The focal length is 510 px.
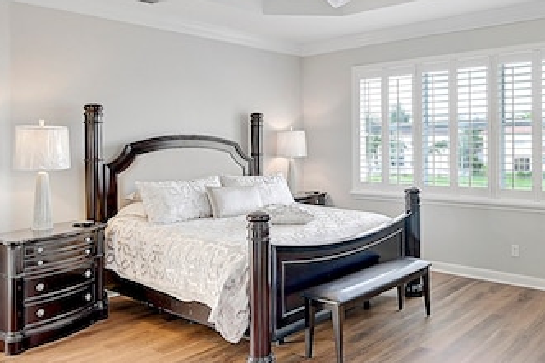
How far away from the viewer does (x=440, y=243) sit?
5348 mm

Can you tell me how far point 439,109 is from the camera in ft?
17.2

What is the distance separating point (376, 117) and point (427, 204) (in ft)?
3.88

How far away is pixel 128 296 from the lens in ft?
15.0

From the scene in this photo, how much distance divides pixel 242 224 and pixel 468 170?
2371 millimetres

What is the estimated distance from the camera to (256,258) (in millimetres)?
3250

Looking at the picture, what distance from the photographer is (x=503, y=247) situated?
15.8ft

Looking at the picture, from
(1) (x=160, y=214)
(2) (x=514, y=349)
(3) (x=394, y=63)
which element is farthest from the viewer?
(3) (x=394, y=63)

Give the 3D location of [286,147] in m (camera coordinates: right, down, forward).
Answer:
(0.19, -0.42, 6.17)

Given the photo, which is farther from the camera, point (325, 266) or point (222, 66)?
point (222, 66)

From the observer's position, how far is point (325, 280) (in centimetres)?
374

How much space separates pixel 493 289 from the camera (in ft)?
15.2

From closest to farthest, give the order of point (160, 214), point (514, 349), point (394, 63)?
point (514, 349)
point (160, 214)
point (394, 63)

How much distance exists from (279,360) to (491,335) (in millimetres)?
1530

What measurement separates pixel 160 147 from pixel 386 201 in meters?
2.53

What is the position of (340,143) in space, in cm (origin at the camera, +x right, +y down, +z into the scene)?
(86, -47, 625)

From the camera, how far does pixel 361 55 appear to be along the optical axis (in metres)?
5.90

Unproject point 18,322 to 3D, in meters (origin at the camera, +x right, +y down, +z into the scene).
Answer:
(-1.67, 0.94, 3.88)

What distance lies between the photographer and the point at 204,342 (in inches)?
153

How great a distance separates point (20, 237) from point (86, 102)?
4.58ft

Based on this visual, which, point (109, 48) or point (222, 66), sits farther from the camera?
point (222, 66)

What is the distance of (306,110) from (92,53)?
2696 millimetres

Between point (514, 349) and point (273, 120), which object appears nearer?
point (514, 349)
